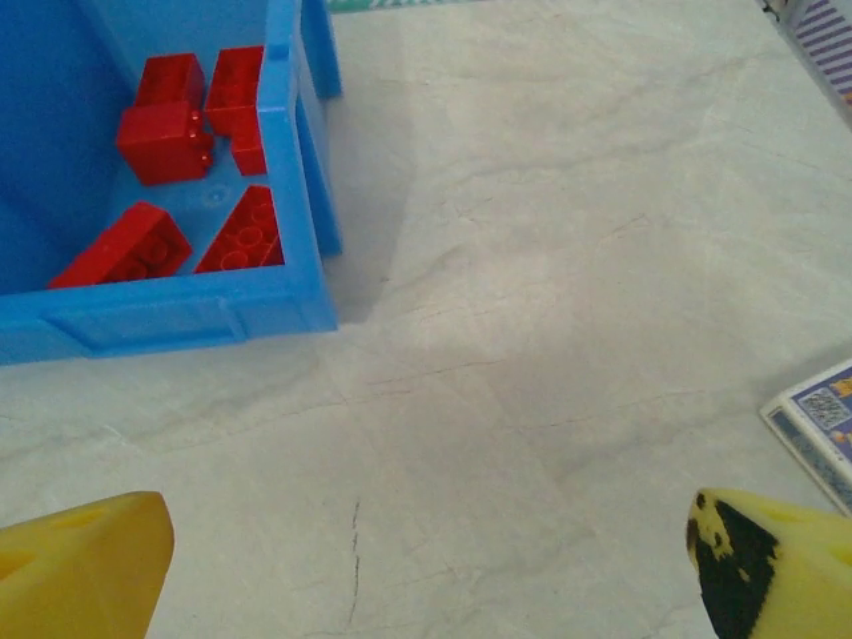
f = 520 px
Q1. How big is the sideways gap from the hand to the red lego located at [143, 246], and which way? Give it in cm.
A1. left by 13.7 cm

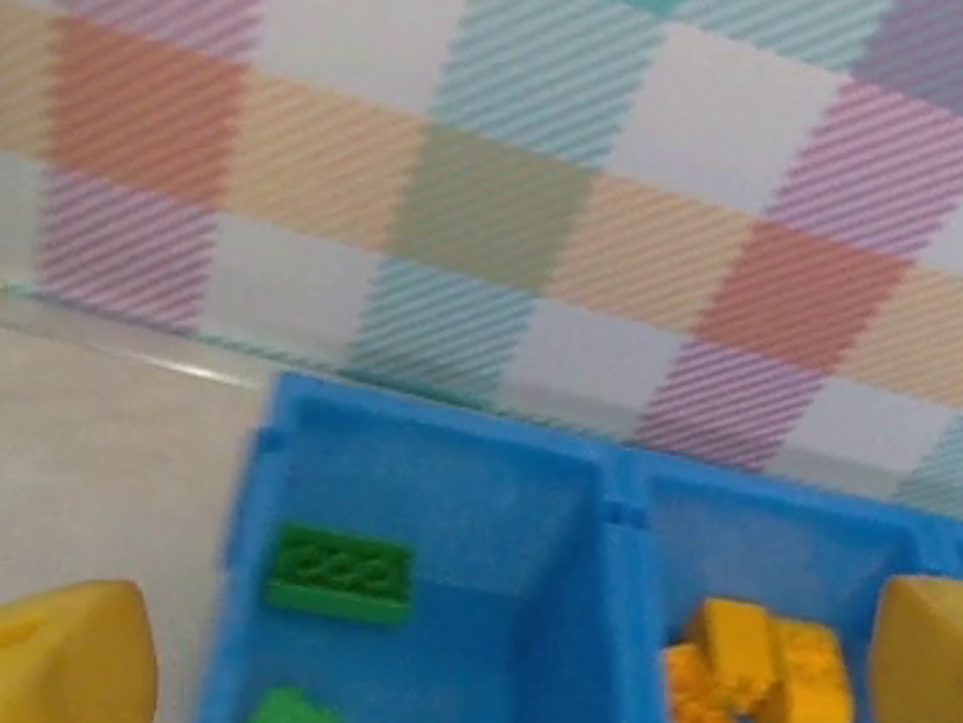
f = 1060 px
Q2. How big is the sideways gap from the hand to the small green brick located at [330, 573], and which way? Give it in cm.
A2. left by 7.8 cm

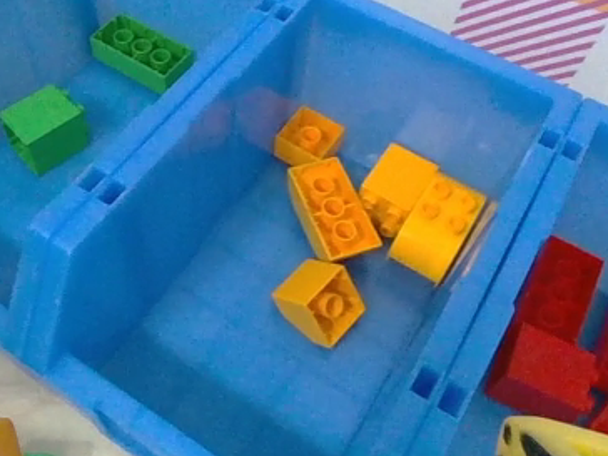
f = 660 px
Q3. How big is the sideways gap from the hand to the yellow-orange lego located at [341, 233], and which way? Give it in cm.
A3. right by 4.9 cm

